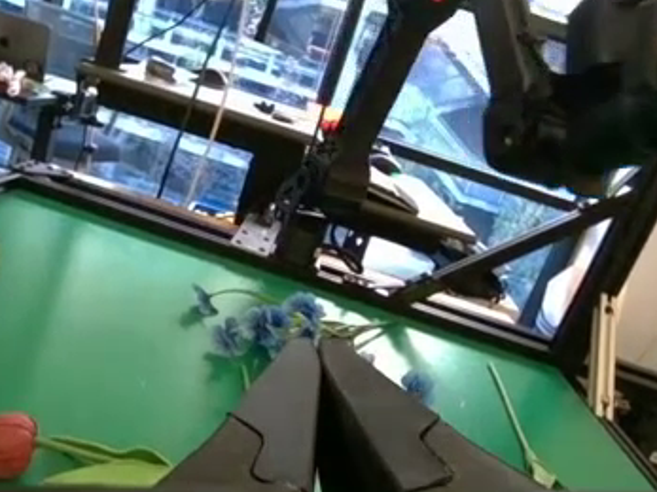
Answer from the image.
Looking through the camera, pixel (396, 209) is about 1232 mm away.
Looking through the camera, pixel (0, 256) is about 549 mm away.
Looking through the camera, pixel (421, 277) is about 814 mm away.
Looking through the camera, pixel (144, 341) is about 502 mm away.
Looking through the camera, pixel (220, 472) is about 59 mm away.
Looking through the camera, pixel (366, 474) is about 72 mm away.
